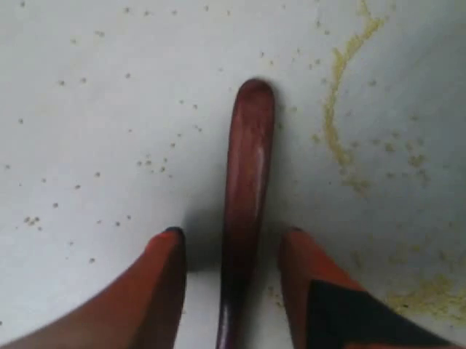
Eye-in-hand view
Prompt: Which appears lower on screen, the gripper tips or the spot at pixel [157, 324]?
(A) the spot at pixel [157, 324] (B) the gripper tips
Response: (A)

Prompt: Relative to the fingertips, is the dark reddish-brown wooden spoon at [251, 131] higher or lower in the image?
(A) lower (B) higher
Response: (B)

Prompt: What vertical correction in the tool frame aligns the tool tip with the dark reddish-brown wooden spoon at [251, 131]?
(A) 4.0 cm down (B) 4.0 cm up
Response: (B)

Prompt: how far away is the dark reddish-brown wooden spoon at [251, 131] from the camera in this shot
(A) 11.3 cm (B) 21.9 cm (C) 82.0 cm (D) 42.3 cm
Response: (A)

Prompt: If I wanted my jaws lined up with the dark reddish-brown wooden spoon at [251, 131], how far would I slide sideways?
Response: 0.4 cm to the right

